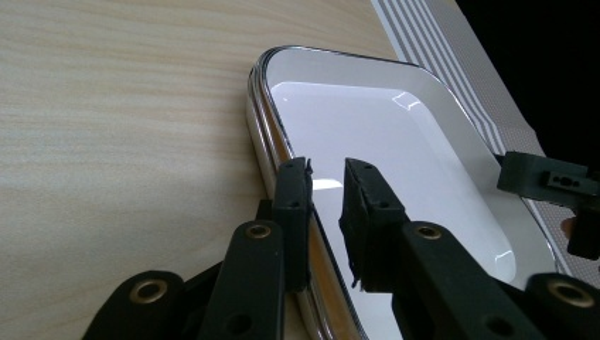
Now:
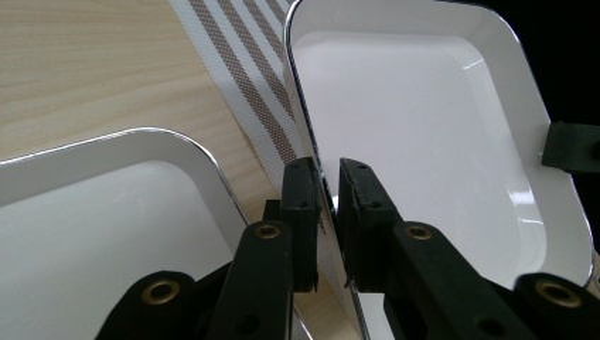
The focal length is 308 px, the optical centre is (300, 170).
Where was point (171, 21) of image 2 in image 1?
[380, 27]
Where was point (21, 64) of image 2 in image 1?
[321, 21]
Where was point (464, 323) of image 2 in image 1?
on the gripper
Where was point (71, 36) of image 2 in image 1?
[338, 15]
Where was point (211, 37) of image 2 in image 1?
[399, 45]
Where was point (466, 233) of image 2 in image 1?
hidden
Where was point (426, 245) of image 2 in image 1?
on the gripper
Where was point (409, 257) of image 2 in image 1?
on the gripper
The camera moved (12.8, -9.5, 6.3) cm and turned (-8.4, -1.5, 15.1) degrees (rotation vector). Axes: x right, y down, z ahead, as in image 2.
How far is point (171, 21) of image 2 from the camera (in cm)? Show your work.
Match in image 1: (380, 27)
Lens distortion: small
Without the rotation = (380, 27) rotated by (8.4, 1.5, -15.1) degrees = (346, -52)
Shift in x = 346 − 171 = 175 px
Pixels from centre = 346 − 300 = 46 px
Depth = (focal length × move right − pixels from centre × move ahead) / shift = (308 × 12.8 − 46 × 6.3) / 175 = (3942.4 − 289.8) / 175 = 3652.6 / 175 = 20.9 cm
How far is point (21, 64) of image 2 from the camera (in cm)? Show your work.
Match in image 1: (321, 21)
Lens distortion: small
Without the rotation = (321, 21) rotated by (8.4, 1.5, -15.1) degrees = (282, -41)
Shift in x = 282 − 21 = 261 px
Pixels from centre = 282 − 300 = -18 px
Depth = (focal length × move right − pixels from centre × move ahead) / shift = (308 × 12.8 − (-18) × 6.3) / 261 = (3942.4 − (-113.4)) / 261 = 4055.8 / 261 = 15.5 cm
